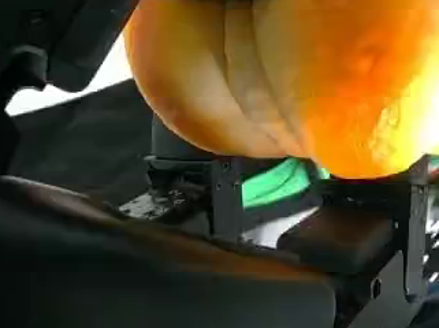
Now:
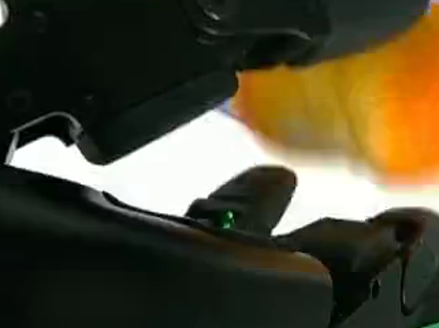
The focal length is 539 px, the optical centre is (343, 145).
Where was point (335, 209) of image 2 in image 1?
hidden
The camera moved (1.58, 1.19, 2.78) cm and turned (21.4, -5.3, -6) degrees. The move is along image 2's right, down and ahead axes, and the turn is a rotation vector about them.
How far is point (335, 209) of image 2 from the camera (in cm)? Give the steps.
Same point in image 1: hidden, so can't triangulate
Depth by eye ≈ 45.0 cm
